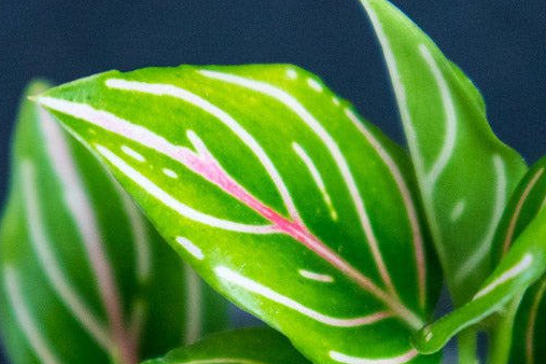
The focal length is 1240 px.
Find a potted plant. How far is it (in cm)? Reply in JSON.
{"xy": [326, 334], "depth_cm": 20.6}
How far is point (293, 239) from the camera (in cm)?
20.7
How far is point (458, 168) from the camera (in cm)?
22.3
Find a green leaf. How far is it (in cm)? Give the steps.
Location: (275, 204)
Edges: (103, 74), (436, 362)
Span in the image = sqrt((436 - 103)^2 + (362 - 74)^2) = 440 px
Physical span: about 7.2 cm
Depth = focal length * physical span / span in the image = 1240 * 7.2 / 440 = 20.3 cm
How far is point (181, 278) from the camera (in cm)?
24.9
